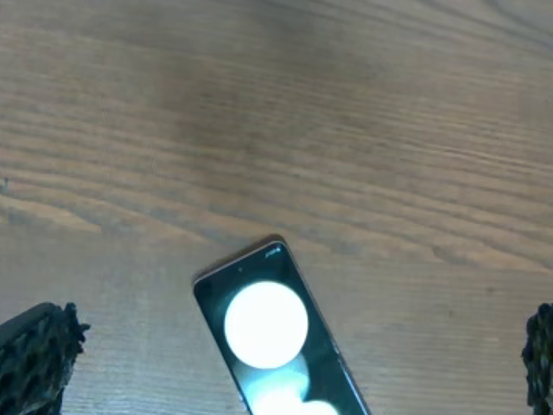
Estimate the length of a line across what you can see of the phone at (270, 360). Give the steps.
Actual span ≈ 6.9 cm
Opposite edges: (235, 378), (329, 332)
Span in pixels = √((329 - 235)² + (378 - 332)²) = 105 px
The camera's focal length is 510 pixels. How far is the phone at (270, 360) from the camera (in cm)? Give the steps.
Depth = focal length · actual span / span in pixels = 510 · 6.9 / 105 = 33.5 cm
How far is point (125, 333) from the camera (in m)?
0.326
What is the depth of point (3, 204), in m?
0.333
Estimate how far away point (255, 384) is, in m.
0.328
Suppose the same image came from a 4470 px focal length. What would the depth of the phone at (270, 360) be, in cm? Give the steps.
Depth = focal length · actual span / span in pixels = 4470 · 6.9 / 105 = 293.7 cm
